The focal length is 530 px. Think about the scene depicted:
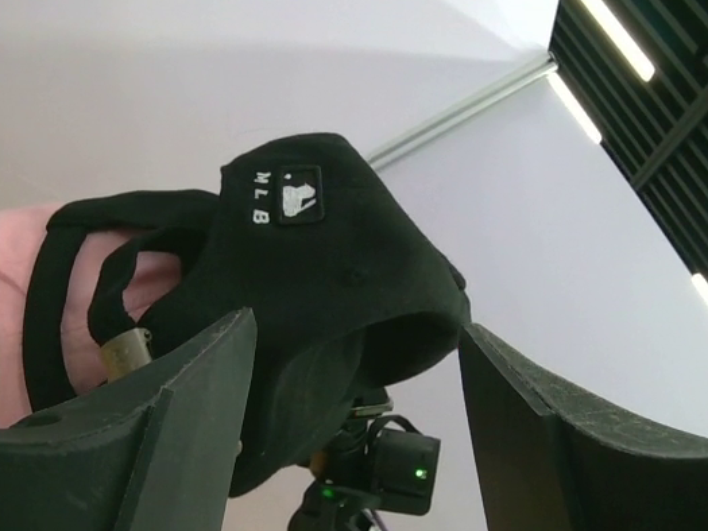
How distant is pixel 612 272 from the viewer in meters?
0.81

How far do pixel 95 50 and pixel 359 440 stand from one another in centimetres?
43.1

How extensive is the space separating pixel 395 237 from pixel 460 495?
0.67 metres

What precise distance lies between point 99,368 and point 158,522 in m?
0.16

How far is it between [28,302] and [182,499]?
16.1 cm

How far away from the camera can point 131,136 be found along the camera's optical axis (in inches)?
23.55

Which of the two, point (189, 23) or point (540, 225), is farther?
point (540, 225)

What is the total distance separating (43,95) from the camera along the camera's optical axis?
49.1cm

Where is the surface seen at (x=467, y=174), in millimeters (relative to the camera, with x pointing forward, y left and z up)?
(890, -192, 154)

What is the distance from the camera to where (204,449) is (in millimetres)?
103

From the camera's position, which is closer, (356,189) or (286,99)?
(356,189)

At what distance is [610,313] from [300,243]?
0.72 meters

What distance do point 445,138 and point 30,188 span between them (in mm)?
629

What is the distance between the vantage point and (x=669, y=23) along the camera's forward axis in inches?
88.90

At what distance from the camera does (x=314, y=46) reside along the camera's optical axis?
0.61m

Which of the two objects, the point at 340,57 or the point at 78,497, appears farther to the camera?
the point at 340,57

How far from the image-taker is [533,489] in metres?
0.08

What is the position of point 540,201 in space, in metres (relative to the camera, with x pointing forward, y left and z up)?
(0.856, -0.304, 0.105)

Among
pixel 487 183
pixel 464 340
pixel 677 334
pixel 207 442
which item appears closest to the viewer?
pixel 207 442

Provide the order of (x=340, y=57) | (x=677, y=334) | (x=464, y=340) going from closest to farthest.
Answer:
(x=464, y=340) < (x=340, y=57) < (x=677, y=334)

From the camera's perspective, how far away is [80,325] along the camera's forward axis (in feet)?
0.72

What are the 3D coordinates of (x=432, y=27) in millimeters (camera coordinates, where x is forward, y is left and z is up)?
(683, -103, 312)

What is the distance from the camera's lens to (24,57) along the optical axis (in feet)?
1.47
